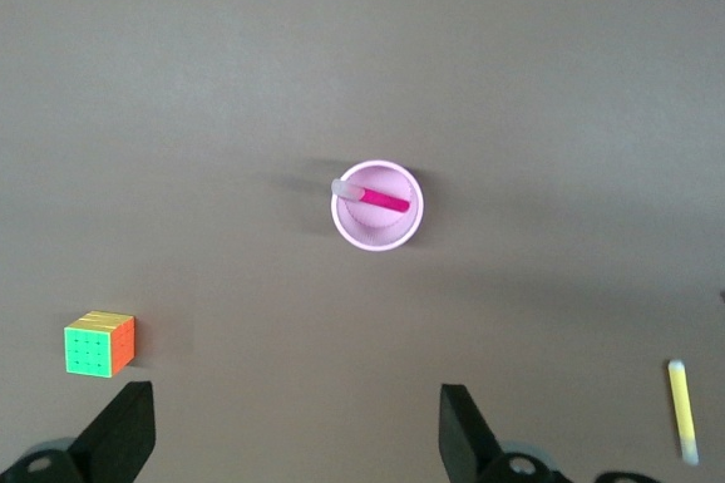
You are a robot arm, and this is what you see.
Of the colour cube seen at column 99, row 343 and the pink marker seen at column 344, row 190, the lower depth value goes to the pink marker.
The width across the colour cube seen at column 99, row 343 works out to 7.8cm.
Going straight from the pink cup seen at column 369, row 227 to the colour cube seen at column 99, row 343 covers 35.1cm.
